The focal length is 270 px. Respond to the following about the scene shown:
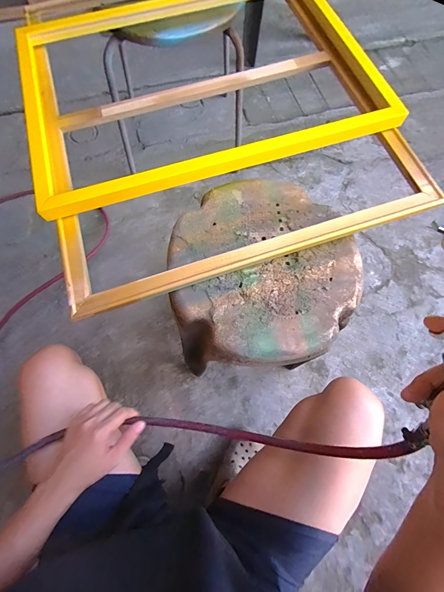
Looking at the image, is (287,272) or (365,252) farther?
(365,252)

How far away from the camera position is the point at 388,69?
3.890 feet

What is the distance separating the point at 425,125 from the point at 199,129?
3.137 ft

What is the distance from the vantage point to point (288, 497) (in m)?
0.402

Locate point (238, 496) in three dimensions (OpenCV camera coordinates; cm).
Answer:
(2.6, 31.6, 44.9)

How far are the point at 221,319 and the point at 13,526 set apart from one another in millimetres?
376

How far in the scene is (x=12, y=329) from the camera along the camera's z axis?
809mm

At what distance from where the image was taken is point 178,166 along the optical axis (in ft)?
1.389

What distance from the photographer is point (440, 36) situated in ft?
4.158

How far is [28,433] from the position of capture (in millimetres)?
456

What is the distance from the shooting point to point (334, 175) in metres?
1.037

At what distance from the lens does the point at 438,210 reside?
98.7cm

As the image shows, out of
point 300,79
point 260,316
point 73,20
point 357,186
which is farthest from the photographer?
point 300,79

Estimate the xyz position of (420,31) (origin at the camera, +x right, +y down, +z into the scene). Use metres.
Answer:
(0.987, -1.319, 1.289)

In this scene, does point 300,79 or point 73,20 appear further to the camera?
point 300,79

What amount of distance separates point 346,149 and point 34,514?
133.5 centimetres

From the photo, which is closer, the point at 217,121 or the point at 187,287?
the point at 187,287

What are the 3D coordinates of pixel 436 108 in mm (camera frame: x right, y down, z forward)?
(934, -819, 1148)

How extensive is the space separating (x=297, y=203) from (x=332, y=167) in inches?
29.21

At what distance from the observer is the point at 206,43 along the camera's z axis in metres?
1.075

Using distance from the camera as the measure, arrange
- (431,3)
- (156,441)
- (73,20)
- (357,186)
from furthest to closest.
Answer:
(431,3), (357,186), (156,441), (73,20)

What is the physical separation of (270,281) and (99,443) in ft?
1.130

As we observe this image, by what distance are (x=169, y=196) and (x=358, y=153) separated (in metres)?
0.766
